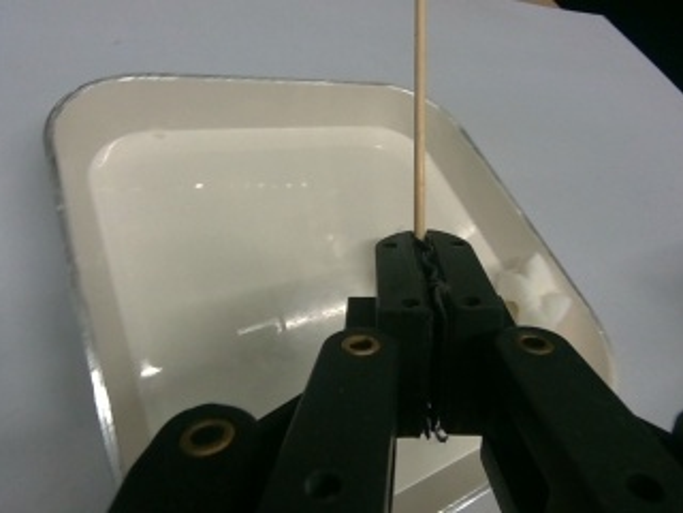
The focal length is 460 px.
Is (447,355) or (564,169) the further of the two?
(564,169)

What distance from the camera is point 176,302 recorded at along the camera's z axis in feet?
0.427

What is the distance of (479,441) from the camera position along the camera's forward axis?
0.133 meters

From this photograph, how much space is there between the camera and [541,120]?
10.56 inches

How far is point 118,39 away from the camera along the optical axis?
0.185m

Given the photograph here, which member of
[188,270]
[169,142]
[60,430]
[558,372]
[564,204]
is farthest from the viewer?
[564,204]

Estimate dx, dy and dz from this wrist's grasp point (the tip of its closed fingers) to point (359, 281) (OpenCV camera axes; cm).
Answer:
(-1.2, 0.2, 4.3)

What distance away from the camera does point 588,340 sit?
6.06 inches

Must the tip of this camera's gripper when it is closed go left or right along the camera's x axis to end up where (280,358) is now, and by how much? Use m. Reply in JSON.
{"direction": "left", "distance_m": 0.035}

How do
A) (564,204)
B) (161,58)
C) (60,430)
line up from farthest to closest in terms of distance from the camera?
(564,204), (161,58), (60,430)

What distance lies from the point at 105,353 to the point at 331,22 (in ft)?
0.692

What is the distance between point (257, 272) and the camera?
0.472 ft

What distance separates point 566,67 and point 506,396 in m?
0.341

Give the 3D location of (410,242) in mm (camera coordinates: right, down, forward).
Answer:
(17, -3, 110)

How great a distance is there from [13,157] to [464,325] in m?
0.139

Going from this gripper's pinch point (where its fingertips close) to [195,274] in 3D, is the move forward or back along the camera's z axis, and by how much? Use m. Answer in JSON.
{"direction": "forward", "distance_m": 0.025}

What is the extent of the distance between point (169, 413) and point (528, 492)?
0.085 meters

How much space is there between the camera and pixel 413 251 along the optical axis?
0.334 ft

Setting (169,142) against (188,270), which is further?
(169,142)

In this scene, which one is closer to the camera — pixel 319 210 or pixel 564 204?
pixel 319 210

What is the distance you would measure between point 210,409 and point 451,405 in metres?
0.040

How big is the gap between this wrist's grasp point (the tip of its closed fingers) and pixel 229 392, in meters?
0.056

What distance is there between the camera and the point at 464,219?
0.617 ft

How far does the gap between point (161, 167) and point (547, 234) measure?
0.164 metres

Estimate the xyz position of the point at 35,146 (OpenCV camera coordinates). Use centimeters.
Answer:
(-9.2, -3.3, 14.6)

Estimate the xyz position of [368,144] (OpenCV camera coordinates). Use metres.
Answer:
(0.012, -0.048, 0.196)

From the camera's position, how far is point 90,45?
177mm
